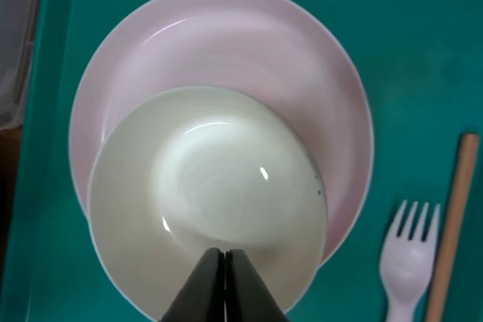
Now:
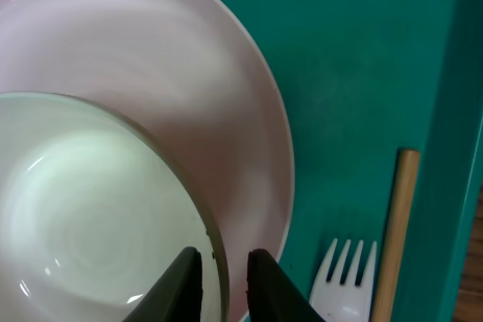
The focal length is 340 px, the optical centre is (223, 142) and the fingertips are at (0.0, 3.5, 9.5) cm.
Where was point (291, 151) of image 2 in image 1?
[370, 129]
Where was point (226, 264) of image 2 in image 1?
[327, 203]
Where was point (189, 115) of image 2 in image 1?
[290, 104]
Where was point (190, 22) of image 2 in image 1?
[295, 37]
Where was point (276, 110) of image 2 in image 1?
[360, 100]
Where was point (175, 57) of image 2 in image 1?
[282, 63]
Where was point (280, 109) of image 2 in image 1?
[362, 100]
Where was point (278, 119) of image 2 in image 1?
[360, 106]
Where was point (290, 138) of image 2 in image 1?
[370, 120]
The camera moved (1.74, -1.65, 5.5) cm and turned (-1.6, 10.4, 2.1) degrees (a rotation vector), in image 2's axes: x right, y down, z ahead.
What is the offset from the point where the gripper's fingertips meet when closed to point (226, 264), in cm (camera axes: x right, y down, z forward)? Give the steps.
Same point in image 1: (327, 203)
Lens distortion: small
Corrected for the turn = (327, 203) rotated by (1.6, -10.4, -2.1) degrees = (264, 189)
Disparity in y = 189 - 264 = -75 px
Pixels from centre = 189 - 142 = 47 px
Depth = (focal length * move down - pixels from centre * move ahead) / disparity = (340 * (-1.65) - 47 * 5.5) / (-75) = (-561 - 258.5) / (-75) = -819.5 / (-75) = 10.9 cm
Right of the camera = (x - centre x) * depth / focal length = (226 - 223) * 10.9 / 340 = 0.1 cm
Down from the camera = (y - centre y) * depth / focal length = (264 - 142) * 10.9 / 340 = 3.9 cm
From the fingertips = (right, down, depth) - fingertips = (0.1, 3.9, 10.9) - (0.0, 3.5, 9.5) = (0.1, 0.4, 1.4) cm
If I closed now, would that point be between the fingertips? maybe
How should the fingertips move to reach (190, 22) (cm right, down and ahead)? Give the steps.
Same point in image 1: (295, 37)
Lens distortion: small
Corrected for the turn = (295, 37) rotated by (1.6, -10.4, -2.1) degrees = (229, 27)
Disparity in x = 229 - 190 = 39 px
Pixels from centre = 229 - 223 = 6 px
Depth = (focal length * move right - pixels from centre * move ahead) / disparity = (340 * 1.74 - 6 * 5.5) / 39 = (591.6 - 33) / 39 = 558.6 / 39 = 14.3 cm
Right of the camera = (x - centre x) * depth / focal length = (190 - 223) * 14.3 / 340 = -1.4 cm
Down from the camera = (y - centre y) * depth / focal length = (22 - 142) * 14.3 / 340 = -5.0 cm
From the fingertips = (right, down, depth) - fingertips = (-1.4, -5.0, 14.3) - (0.0, 3.5, 9.5) = (-1.4, -8.5, 4.8) cm
If I closed now, would that point be between the fingertips? no
